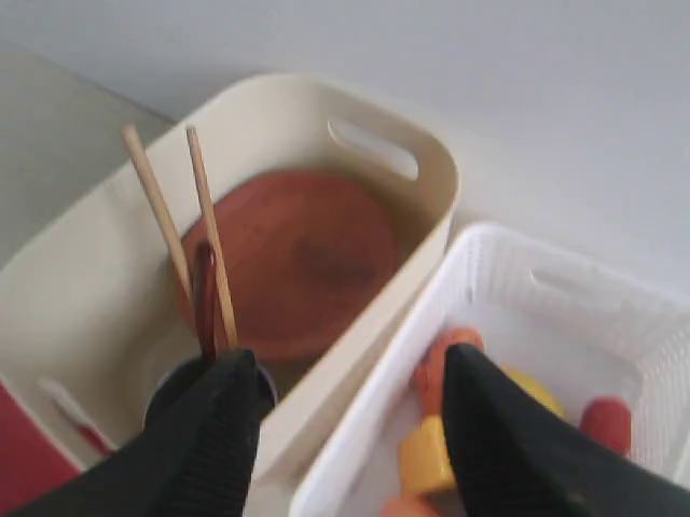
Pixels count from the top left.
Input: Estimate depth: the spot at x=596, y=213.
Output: Estimated at 30 cm.
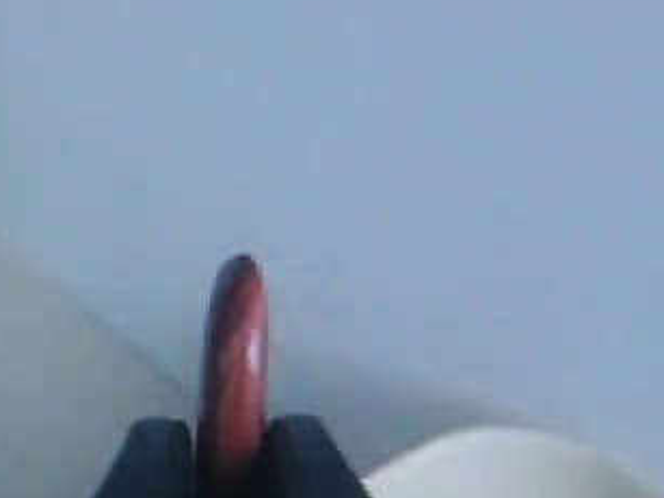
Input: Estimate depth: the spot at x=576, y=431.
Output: Estimated at 42 cm.
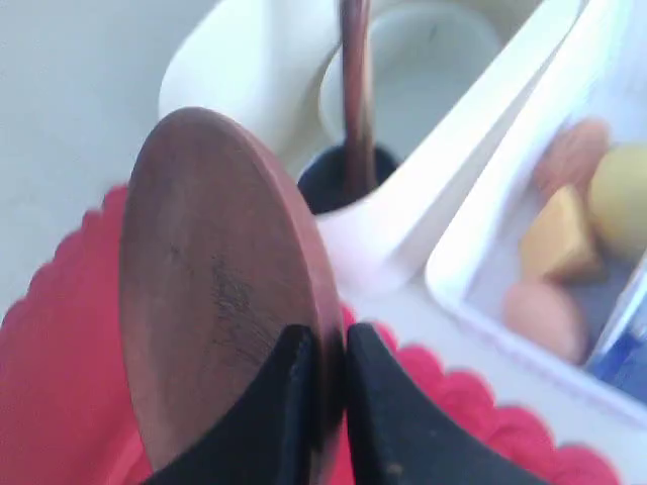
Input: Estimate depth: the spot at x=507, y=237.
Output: Estimated at 35 cm.
